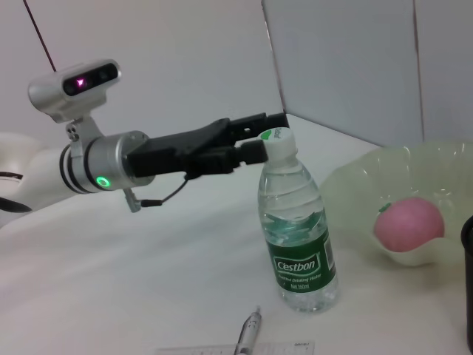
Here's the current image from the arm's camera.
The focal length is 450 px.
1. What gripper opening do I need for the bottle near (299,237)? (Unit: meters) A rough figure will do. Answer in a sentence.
The bottle near (299,237) has a width of 0.06 m.
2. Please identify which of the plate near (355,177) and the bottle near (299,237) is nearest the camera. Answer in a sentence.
Comparing the plate near (355,177) and the bottle near (299,237), the smaller distance from the camera belongs to the bottle.
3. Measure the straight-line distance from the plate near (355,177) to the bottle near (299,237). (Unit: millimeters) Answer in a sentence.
From the plate near (355,177) to the bottle near (299,237) it is 193 mm.
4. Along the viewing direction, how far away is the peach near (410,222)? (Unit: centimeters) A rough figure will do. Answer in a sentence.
In camera coordinates, the peach near (410,222) has a depth of 43 cm.
